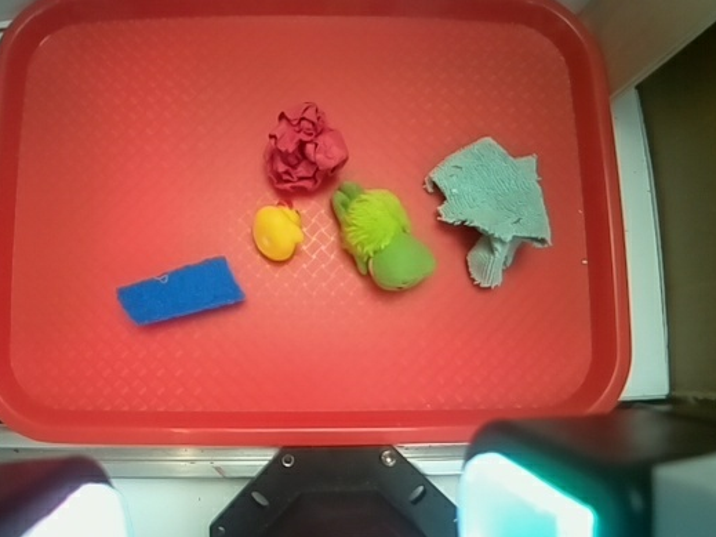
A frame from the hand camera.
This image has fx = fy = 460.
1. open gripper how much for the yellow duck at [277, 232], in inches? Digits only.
1.2
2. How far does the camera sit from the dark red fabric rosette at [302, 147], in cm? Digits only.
27.0
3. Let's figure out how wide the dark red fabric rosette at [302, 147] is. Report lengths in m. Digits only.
0.051
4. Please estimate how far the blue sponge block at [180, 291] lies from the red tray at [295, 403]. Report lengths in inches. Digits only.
3.9
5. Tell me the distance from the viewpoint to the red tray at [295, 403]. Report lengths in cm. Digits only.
28.9
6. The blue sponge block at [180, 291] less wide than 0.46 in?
no
